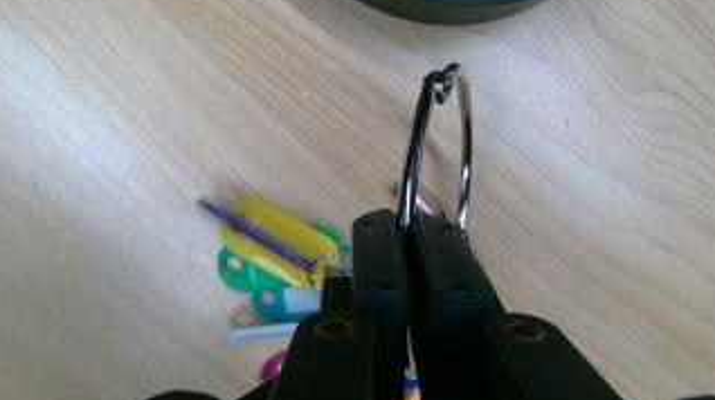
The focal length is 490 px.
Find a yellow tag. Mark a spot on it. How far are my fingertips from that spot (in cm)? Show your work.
Where the fingertips would meet: pixel (399, 273), depth: about 11.2 cm
Yellow tag: pixel (304, 241), depth: about 17.9 cm
Ahead = object depth - fingertip depth = 17.9 - 11.2 = 6.7 cm
Right of the fingertips: about -2.9 cm
Down from the fingertips: about -0.7 cm
Distance = sqrt(ahead^2 + right^2 + down^2) = sqrt(6.7^2 + (-2.9)^2 + (-0.7)^2) = 7.3 cm
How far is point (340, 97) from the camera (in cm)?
17.8
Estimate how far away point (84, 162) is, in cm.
17.4
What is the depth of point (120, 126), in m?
0.17
